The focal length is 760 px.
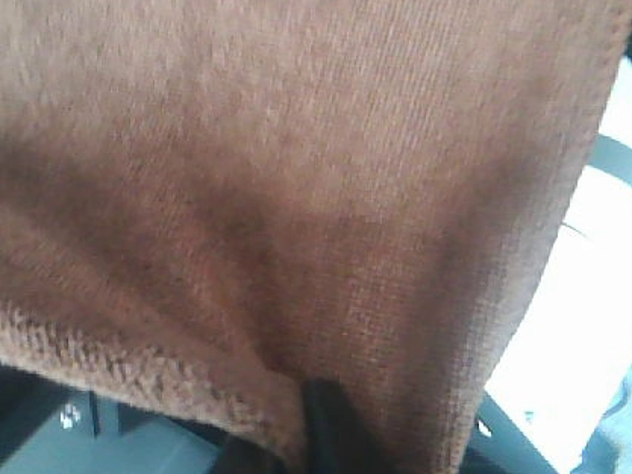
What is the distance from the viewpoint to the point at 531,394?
0.489 meters

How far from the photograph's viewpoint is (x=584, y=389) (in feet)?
1.600

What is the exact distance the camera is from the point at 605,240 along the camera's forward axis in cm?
41.6

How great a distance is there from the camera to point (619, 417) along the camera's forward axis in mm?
1366

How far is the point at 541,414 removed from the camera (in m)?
0.498

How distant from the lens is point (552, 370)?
0.475 m

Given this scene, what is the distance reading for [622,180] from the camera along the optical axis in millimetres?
401

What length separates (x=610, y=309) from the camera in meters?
0.444
